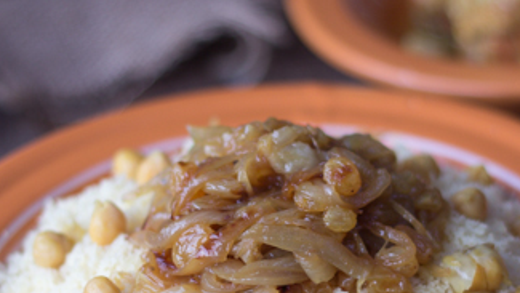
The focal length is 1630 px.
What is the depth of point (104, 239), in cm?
48.8
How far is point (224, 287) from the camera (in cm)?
45.8
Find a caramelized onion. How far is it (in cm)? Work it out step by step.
Location: (285, 221)
Edge pixels: (132, 237), (445, 212)
Size in pixels = sqrt((445 - 132)^2 + (237 - 212)^2) = 314 px
Physical size ≈ 9.0 cm
Distance from the camera = focal length * physical size / size in pixels = 1630 * 9.0 / 314 = 46.7 cm
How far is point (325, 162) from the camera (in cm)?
46.8
